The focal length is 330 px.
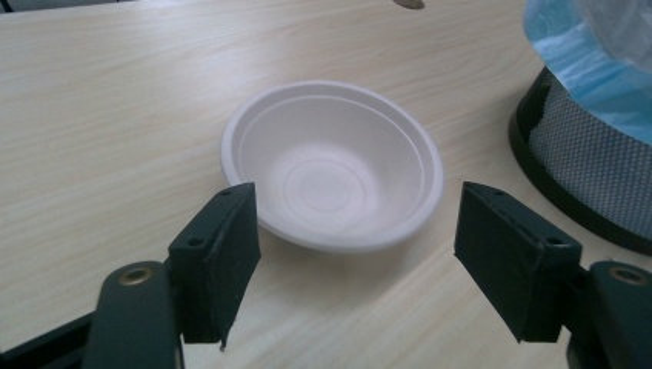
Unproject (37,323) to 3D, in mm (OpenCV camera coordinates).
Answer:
(-141, 68, 162)

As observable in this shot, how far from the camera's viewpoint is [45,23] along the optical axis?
304 millimetres

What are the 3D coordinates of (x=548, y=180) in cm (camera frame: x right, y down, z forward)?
(18.1, -0.3, 27.1)

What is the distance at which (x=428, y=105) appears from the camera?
32.5cm

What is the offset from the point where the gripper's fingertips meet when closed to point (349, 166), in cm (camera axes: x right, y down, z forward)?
(0.9, -2.1, 14.4)

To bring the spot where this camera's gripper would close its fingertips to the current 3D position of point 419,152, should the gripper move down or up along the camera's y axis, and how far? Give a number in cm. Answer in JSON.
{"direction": "up", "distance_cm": 3.0}

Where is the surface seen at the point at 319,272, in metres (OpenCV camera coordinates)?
(-0.004, 0.053, 0.202)

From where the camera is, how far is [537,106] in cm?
28.1

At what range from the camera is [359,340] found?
0.182 m

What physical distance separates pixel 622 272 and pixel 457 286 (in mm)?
159

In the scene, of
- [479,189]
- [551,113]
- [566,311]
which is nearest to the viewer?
[566,311]

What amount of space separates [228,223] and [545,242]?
68 millimetres

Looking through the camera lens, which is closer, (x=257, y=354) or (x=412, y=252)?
(x=257, y=354)

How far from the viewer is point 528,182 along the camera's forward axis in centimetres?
28.1

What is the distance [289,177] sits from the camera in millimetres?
242

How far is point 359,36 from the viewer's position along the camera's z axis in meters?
0.384

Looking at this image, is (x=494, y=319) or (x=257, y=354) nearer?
(x=257, y=354)

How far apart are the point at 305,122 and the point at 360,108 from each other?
0.142 ft

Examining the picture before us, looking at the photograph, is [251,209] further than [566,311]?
Yes

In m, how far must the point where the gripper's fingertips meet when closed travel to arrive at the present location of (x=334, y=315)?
0.100

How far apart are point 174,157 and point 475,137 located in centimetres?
25.6

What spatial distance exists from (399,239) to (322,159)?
9.8cm

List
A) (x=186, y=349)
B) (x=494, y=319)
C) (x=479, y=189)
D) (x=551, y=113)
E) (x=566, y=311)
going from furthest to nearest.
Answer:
(x=551, y=113) → (x=494, y=319) → (x=186, y=349) → (x=479, y=189) → (x=566, y=311)

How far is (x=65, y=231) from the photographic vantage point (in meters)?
0.192

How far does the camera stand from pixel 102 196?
0.210 meters

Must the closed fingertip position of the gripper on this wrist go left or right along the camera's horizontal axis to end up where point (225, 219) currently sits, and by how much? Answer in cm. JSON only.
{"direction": "left", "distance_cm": 3.4}

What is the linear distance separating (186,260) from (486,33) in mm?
501
